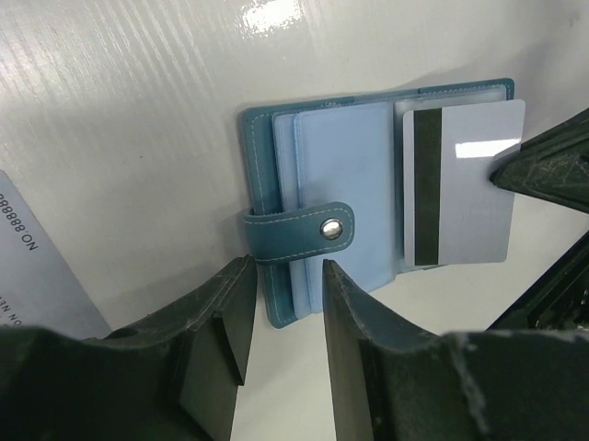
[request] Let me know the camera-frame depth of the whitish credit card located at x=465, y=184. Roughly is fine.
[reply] It's roughly 181 millimeters from the lens.
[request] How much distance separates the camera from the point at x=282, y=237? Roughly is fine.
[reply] 146 millimeters from the camera.
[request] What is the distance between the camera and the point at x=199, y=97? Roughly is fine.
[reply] It's 137 millimeters away.
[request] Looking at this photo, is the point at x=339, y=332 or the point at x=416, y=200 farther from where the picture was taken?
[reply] That's the point at x=416, y=200.
